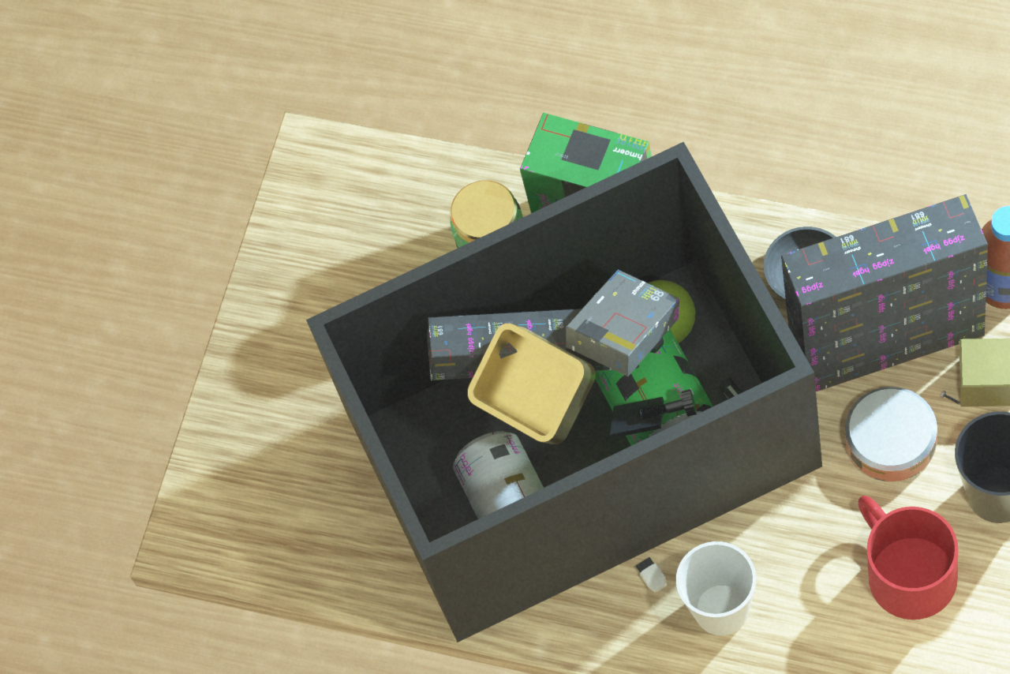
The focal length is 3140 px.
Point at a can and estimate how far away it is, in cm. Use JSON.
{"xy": [891, 434], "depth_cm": 291.2}
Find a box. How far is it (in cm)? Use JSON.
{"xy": [622, 323], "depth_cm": 281.1}
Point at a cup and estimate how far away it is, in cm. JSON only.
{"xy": [717, 586], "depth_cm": 290.4}
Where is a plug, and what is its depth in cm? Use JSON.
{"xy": [652, 574], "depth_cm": 291.1}
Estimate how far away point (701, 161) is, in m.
3.91
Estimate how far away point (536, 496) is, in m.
2.73
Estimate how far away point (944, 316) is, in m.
2.91
